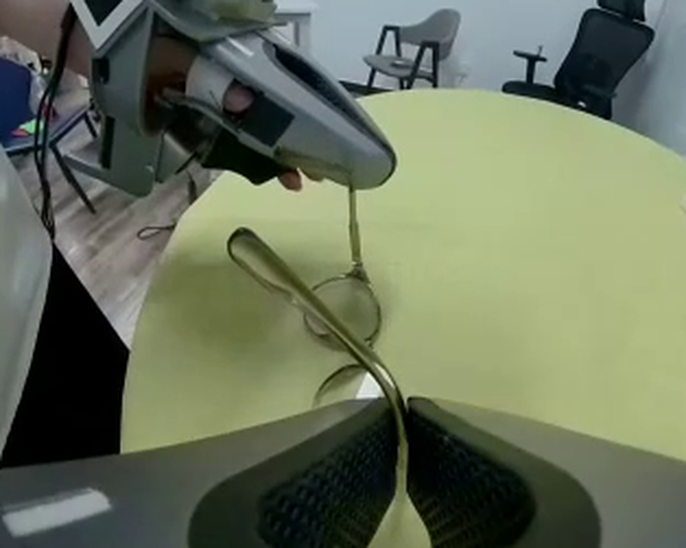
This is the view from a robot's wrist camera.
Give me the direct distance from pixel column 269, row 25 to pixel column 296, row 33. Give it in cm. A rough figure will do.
About 167cm

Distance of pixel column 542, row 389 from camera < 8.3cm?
No

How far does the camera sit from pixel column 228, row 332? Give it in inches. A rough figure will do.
About 9in

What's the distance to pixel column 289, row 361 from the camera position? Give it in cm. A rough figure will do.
About 21cm

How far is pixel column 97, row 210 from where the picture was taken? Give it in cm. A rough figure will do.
About 152cm

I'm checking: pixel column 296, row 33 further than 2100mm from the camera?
No

